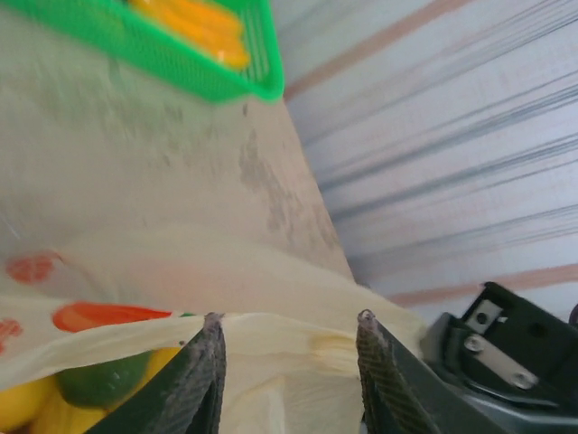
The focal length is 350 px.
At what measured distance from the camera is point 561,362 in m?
0.149

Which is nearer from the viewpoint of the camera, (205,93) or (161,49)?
(161,49)

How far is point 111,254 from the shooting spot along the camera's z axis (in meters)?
0.337

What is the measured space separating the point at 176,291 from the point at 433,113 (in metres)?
0.555

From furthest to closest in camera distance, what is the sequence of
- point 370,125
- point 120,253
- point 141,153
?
1. point 370,125
2. point 141,153
3. point 120,253

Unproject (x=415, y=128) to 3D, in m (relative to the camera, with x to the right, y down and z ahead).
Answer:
(0.253, -0.166, 0.679)

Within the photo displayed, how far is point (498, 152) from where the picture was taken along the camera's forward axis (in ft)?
2.057

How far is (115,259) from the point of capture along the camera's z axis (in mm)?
338

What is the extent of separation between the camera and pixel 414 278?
0.760 m

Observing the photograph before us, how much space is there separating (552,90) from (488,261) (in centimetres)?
31.8

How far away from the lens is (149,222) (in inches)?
15.05

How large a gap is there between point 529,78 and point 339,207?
415mm

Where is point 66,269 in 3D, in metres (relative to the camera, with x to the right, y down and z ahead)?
(-0.188, 0.047, 0.300)

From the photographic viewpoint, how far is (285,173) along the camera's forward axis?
2.124ft

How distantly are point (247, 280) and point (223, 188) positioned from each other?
132 mm

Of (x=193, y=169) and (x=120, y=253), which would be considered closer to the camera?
(x=120, y=253)

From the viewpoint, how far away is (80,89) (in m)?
0.358

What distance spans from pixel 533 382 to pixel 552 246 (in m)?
0.609

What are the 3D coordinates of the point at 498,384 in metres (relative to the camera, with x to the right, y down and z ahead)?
(0.096, 0.076, 0.156)

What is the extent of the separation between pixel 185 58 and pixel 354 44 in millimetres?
417

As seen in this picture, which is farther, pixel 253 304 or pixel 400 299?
pixel 400 299

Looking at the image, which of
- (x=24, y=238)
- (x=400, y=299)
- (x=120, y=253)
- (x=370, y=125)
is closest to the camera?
(x=24, y=238)

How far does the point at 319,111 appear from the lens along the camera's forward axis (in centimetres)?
75.7
